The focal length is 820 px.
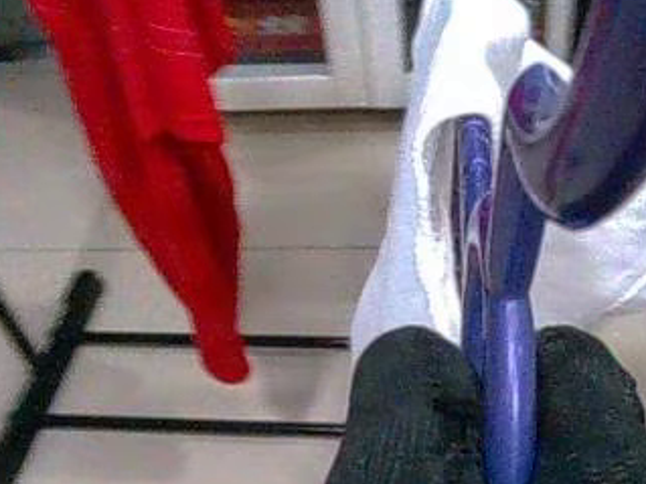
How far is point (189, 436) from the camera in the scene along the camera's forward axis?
0.972 m

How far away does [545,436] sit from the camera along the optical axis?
7.0 cm

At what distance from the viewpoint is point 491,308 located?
0.080m

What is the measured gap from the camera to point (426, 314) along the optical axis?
0.382ft

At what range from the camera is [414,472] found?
63 mm

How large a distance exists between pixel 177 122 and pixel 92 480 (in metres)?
0.535

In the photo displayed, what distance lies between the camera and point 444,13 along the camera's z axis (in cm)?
15.0

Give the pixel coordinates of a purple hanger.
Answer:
(632, 47)

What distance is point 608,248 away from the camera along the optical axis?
139mm

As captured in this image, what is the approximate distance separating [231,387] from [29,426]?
23.9cm

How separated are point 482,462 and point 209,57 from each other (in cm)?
55.4

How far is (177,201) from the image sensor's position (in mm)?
694

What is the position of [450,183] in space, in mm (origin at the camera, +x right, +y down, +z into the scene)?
(20, -9, 129)

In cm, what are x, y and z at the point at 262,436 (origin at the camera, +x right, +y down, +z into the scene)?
(-6.9, 22.7, 95.6)

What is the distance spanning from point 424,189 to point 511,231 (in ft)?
0.174
